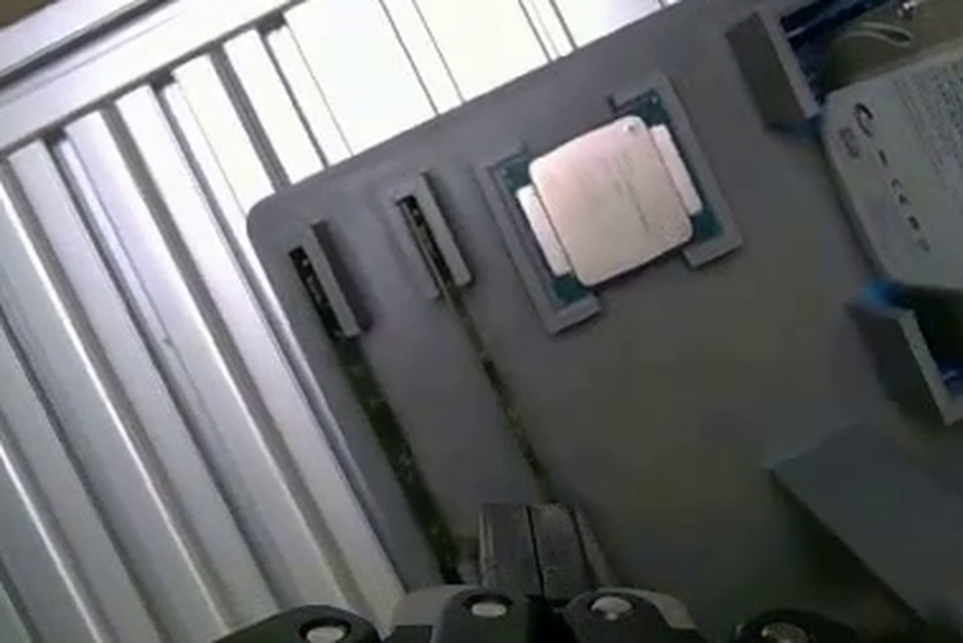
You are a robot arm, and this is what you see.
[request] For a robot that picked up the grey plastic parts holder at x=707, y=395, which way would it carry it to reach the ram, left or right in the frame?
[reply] Left.
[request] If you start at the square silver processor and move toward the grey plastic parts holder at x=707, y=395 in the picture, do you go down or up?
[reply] Down.
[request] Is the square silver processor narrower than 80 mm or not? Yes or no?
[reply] Yes.
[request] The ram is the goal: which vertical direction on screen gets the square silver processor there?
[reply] Down.
